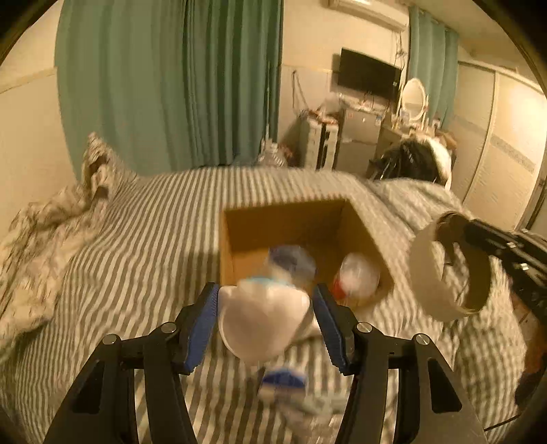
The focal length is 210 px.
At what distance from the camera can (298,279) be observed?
0.226m

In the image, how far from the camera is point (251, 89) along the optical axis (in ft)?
5.625

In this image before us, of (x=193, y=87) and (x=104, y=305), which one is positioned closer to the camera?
(x=104, y=305)

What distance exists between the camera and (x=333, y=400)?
0.198m

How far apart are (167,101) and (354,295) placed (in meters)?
1.716

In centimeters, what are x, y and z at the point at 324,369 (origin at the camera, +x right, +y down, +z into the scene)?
(8.3, 19.1, 24.1)

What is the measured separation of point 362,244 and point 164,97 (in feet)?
5.301

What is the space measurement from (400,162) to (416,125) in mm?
1220

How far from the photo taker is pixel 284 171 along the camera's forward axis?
24.30 inches

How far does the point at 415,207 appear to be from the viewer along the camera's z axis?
51.0 cm

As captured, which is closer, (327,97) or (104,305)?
(104,305)

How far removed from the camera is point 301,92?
1.691 meters

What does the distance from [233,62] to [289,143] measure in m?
1.037

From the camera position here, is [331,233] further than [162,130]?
No

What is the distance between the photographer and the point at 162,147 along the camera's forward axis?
129.4 cm

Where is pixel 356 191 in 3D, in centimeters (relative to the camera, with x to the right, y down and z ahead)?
(26.0, -12.0, 55.8)

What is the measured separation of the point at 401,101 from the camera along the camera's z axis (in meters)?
1.569
